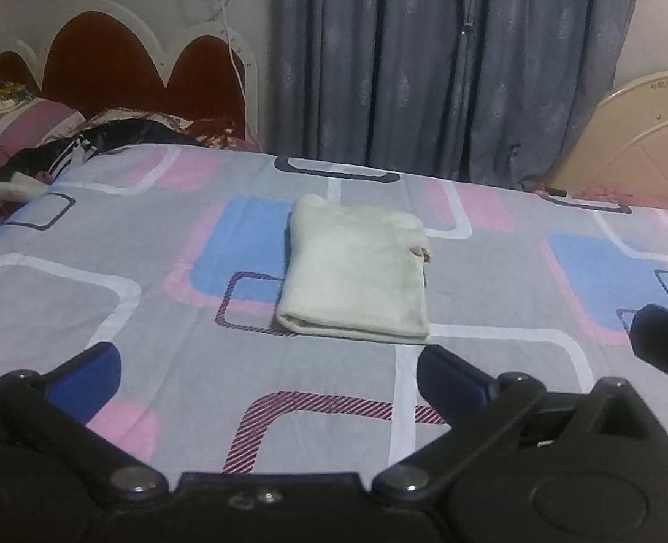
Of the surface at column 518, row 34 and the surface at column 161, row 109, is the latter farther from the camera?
yes
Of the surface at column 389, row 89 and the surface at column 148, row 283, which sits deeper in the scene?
the surface at column 389, row 89
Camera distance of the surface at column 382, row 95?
roughly 1.53 metres
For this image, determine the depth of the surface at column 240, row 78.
roughly 1.56 metres
